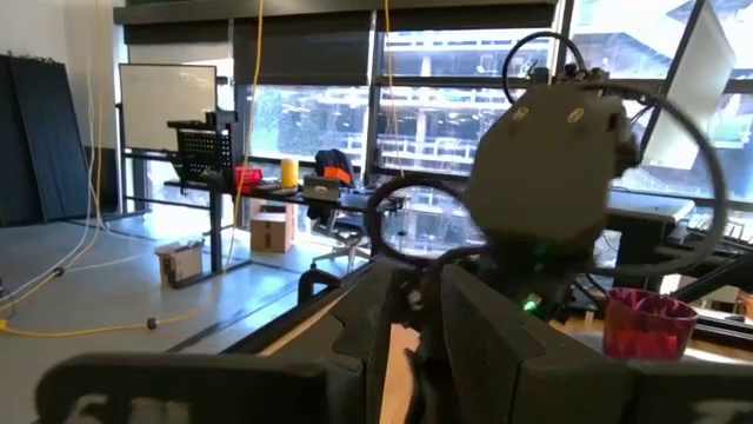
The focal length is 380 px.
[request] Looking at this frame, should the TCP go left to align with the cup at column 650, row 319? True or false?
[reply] false
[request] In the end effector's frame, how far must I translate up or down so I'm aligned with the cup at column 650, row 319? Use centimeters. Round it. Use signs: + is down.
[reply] 19
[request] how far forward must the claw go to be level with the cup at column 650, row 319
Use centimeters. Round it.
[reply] 25
